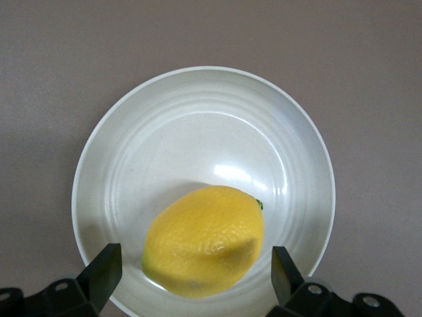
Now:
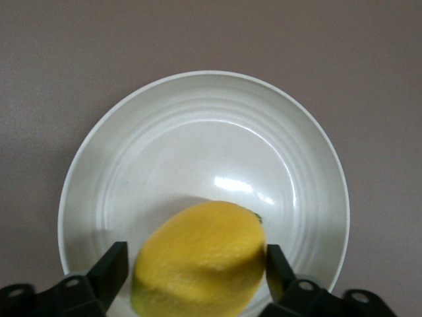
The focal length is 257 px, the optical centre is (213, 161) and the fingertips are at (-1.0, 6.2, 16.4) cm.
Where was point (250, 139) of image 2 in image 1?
[244, 129]
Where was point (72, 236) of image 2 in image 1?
[85, 218]
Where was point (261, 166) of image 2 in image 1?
[255, 154]
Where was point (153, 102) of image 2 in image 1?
[154, 95]
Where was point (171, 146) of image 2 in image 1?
[172, 136]
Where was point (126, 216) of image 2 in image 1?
[132, 200]
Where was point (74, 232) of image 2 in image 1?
[86, 213]
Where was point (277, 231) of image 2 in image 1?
[269, 214]
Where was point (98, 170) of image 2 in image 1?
[105, 158]
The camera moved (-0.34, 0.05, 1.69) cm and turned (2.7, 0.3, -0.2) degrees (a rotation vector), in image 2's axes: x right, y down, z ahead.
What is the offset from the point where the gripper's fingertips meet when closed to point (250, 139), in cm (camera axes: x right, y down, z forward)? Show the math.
Match in image 1: (244, 129)
Lens distortion: small
Corrected for the turn = (244, 129) rotated by (-2.7, -0.3, 0.2) degrees = (243, 141)
Parallax in x = 243 − 250 = -7 px, too small to triangulate
Estimated depth ≈ 19.5 cm
Right of the camera = (x − centre x) × depth / focal length = (250 − 213) × 19.5 / 257 = 2.8 cm
Down from the camera = (y − centre y) × depth / focal length = (139 − 161) × 19.5 / 257 = -1.7 cm
From the fingertips = (right, down, depth) − fingertips = (2.8, -1.7, 19.5) − (-1.0, 6.2, 16.4) = (3.8, -7.9, 3.1) cm
If I closed now, would that point be between the fingertips? no
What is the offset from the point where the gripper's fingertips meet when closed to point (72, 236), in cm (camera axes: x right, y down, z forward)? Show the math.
Match in image 1: (85, 218)
Lens distortion: small, but there's too little parallax to triangulate reliably
Estimated depth ≈ 15.3 cm
Right of the camera = (x − centre x) × depth / focal length = (72 − 213) × 15.3 / 257 = -8.4 cm
Down from the camera = (y − centre y) × depth / focal length = (236 − 161) × 15.3 / 257 = 4.5 cm
From the fingertips = (right, down, depth) − fingertips = (-8.4, 4.5, 15.3) − (-1.0, 6.2, 16.4) = (-7.4, -1.7, -1.1) cm
If I closed now, would that point be between the fingertips? no
